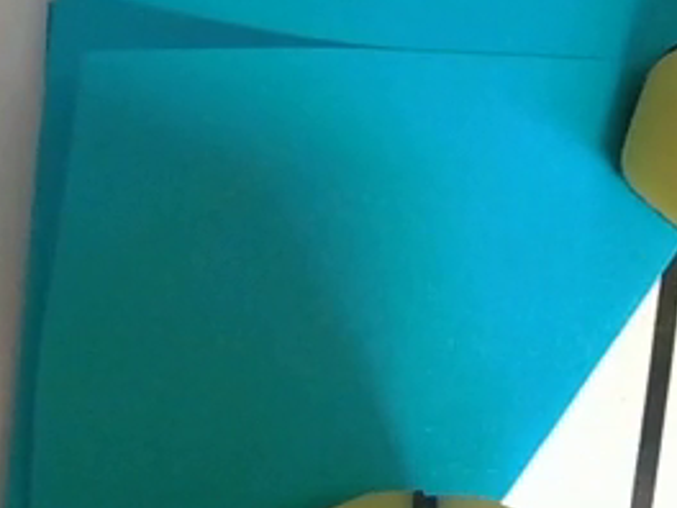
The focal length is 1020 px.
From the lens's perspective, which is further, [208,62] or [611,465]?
[611,465]

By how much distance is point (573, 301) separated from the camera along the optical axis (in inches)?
4.26

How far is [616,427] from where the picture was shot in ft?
0.381

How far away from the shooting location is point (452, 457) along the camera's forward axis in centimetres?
10.3

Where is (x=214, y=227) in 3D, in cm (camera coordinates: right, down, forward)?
(-1.0, -0.2, 8.5)

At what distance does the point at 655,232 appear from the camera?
113 millimetres

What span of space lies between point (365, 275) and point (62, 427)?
0.095 ft

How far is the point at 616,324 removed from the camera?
0.112m

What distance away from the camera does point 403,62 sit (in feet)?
0.301

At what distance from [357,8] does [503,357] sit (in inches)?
1.54

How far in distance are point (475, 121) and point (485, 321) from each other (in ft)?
0.067

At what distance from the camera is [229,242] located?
0.283 feet

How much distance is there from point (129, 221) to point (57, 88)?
12 millimetres

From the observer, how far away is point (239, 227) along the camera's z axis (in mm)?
86

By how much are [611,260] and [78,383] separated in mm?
58

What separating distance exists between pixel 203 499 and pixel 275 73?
0.037 meters

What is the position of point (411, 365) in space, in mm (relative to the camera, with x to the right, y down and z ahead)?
(7, 11, 98)

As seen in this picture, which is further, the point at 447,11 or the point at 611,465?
the point at 611,465

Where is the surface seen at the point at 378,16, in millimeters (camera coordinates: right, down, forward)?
(4, -21, 89)

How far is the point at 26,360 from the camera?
0.080 meters
